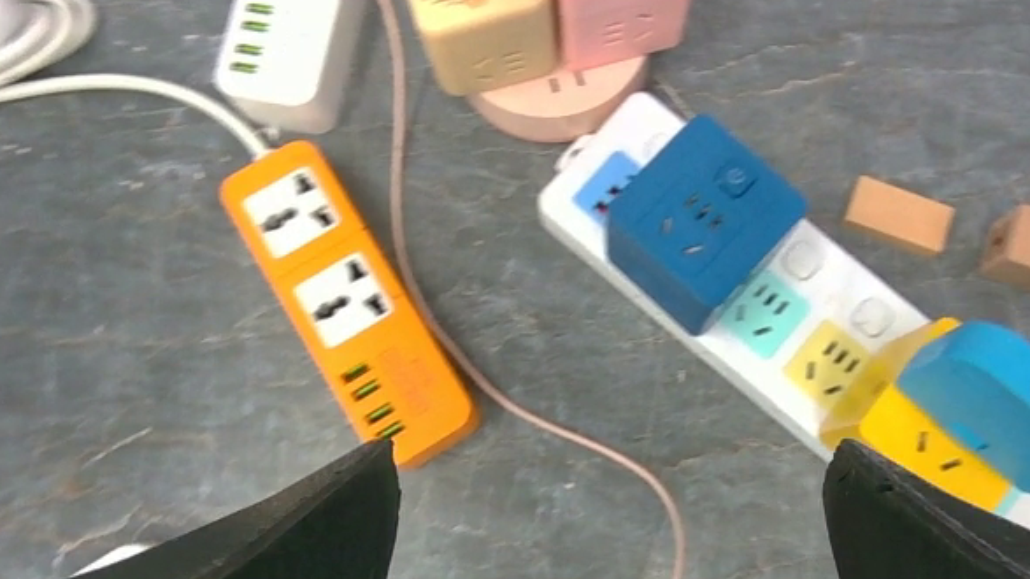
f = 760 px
Query: Scanning the image column by column from left to right, which do you reach first, the white power strip at (285, 64) or the pink cube at (625, 7)?
Result: The white power strip
Query: A vertical line sweeps across the photo from right to left. Which does it reach last, the white power strip at (285, 64) or the pink cube at (625, 7)?
Result: The white power strip
Query: Calling sorted(objects, key=lambda o: o.y) on pixel coordinates with y pointing down, which is first, the tan round socket at (548, 111) or the blue cube plug at (702, 216)?
Result: The tan round socket
